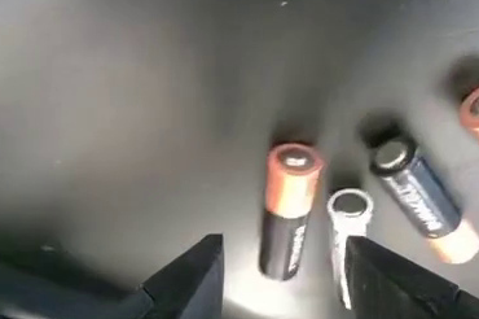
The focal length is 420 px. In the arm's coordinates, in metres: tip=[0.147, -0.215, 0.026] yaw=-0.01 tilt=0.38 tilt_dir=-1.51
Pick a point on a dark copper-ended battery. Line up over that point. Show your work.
Dark copper-ended battery: pixel (284, 212)
Spot straight below the gripper: (278, 200)
Error right in the picture ≈ 0.002 m
Error up in the picture ≈ -0.006 m
Picture right, in the arm's axes = (cos(yaw), sin(yaw)) = (cos(-0.01), sin(-0.01)) = (1.000, -0.010)
Picture up, in the arm's axes = (-sin(yaw), cos(yaw)) = (0.010, 1.000)
Move = error right × picture right + error up × picture up = 0.002 × (1.000, -0.010) + (-0.006) × (0.010, 1.000) = (0.002, -0.006) m
Goal = tip + move = (0.147, -0.215) + (0.002, -0.006) = (0.149, -0.221) m
Distance to move = √(0.002² + (-0.006)²) = 0.006 m
Lined up already (within 0.02 m)? 0.006 < 0.02, so yes
